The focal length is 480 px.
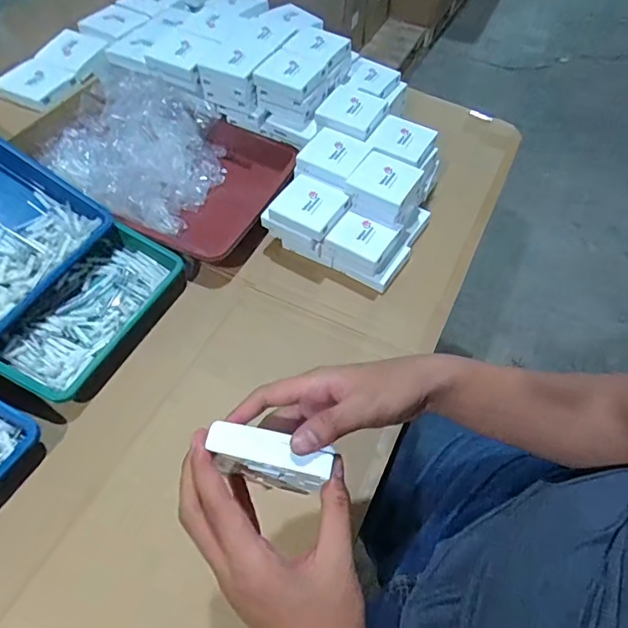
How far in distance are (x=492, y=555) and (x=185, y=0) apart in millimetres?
985

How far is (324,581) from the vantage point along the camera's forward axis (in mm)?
301

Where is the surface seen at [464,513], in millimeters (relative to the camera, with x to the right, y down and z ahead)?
(145, 192, 457)

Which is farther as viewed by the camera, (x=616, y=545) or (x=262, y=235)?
(x=262, y=235)

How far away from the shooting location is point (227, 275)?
27.46 inches

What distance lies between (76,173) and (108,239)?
99 mm

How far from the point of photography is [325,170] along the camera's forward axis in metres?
0.684

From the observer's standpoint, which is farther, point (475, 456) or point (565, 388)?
point (475, 456)

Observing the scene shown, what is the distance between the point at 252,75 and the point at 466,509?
2.143 feet

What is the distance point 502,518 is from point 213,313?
431 mm

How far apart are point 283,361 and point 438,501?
254 millimetres

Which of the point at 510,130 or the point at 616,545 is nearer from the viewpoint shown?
the point at 616,545

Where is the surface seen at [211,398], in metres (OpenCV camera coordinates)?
(-0.124, 0.102, 0.598)

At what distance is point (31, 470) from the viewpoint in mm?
542

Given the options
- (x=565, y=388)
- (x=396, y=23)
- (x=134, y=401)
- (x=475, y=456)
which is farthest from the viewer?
(x=396, y=23)

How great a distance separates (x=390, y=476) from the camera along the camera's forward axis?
53.2 cm

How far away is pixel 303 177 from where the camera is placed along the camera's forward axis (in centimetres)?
69.0

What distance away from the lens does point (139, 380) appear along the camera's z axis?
59.1cm

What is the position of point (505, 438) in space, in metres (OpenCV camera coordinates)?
(0.169, 0.109, 0.414)

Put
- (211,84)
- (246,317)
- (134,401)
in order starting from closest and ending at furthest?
(134,401) < (246,317) < (211,84)

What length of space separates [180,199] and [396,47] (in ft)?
6.836

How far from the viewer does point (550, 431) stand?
0.398 m

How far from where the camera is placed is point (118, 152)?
711 millimetres
